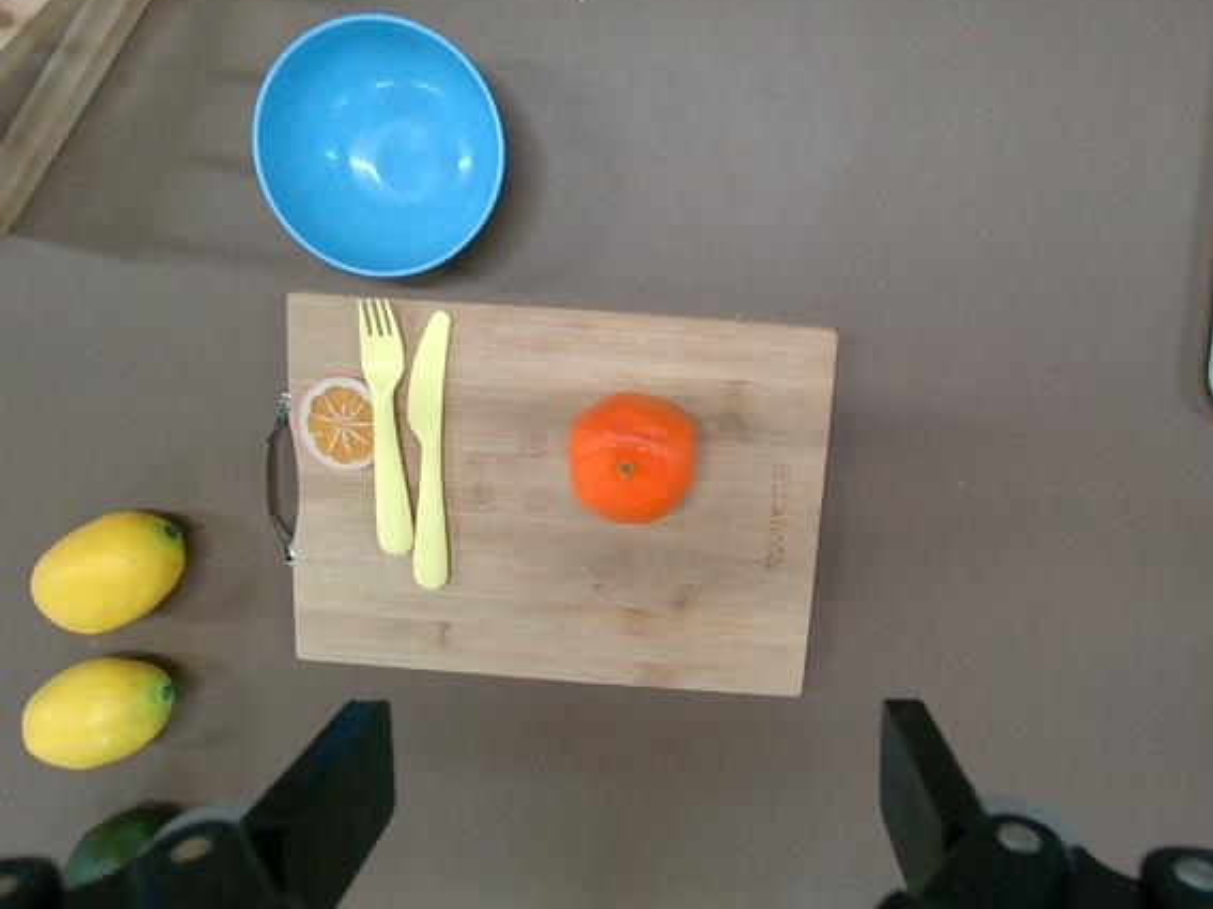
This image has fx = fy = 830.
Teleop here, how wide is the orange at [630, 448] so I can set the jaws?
68 mm.
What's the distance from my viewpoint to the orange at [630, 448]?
444 mm.
